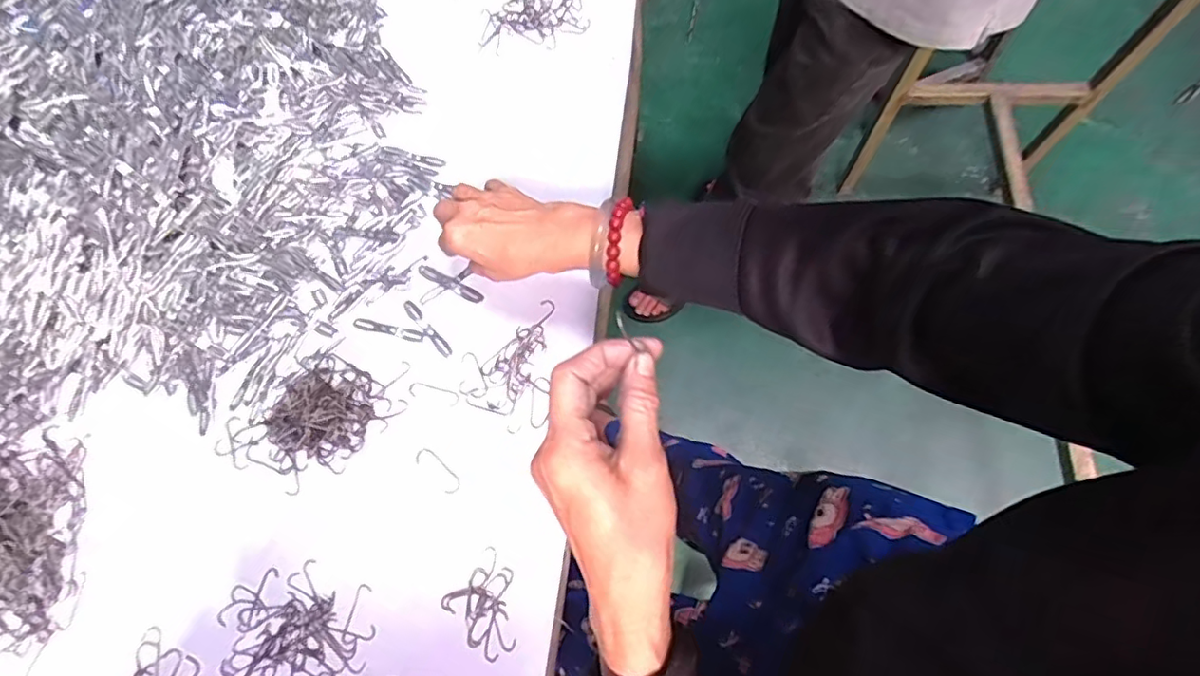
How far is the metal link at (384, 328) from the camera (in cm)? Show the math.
Edges: (353, 322), (423, 337)
True size ~ 6.4 cm
Apparent size = sqrt((423 - 353)**2 + (337 - 322)**2) = 72 px
Focal length ~ 580 px
Depth = focal length * true size / apparent size = 580 * 6.4 / 72 = 51.6 cm
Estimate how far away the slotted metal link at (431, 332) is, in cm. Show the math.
Edges: (404, 302), (449, 356)
True size ~ 6.3 cm
Apparent size = sqrt((449 - 404)**2 + (356 - 302)**2) = 70 px
Depth = focal length * true size / apparent size = 580 * 6.3 / 70 = 52.2 cm
